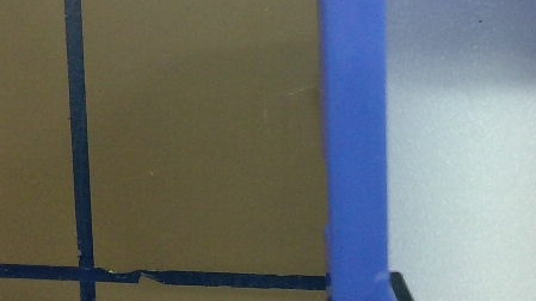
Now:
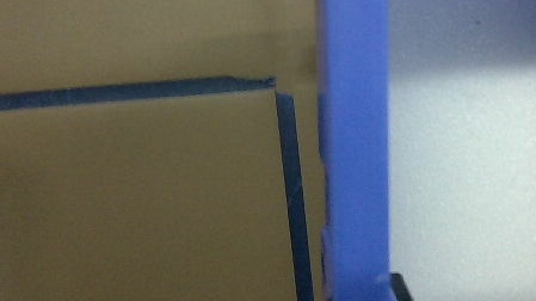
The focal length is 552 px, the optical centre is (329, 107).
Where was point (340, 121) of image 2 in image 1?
moved
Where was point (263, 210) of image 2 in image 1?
[41, 19]
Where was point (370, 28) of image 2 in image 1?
moved
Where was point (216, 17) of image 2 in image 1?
out of view
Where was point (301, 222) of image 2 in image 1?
[77, 35]
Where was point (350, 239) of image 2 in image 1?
moved
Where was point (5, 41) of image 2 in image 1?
out of view
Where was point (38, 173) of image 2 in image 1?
out of view
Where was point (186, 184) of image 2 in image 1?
out of view
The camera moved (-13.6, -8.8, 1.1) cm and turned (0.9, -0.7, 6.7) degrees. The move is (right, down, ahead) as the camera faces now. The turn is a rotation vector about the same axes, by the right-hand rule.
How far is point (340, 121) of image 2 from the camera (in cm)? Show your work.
Match in image 1: it moved, so can't triangulate
Depth by eye ≈ 10.0 cm
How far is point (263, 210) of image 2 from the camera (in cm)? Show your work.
Match in image 1: (41, 19)
Lens distortion: small
Corrected for the turn = (41, 19) rotated by (-0.9, 0.7, -6.7) degrees = (42, 62)
Parallax in x = 42 - 263 = -221 px
Pixels from centre = 42 - 329 = -287 px
Depth = (focal length × move right - pixels from centre × move ahead) / parallax = (552 × (-13.6) - (-287) × 1.1) / (-221) = (-7507.2 - (-315.7)) / (-221) = -7191.5 / (-221) = 32.5 cm
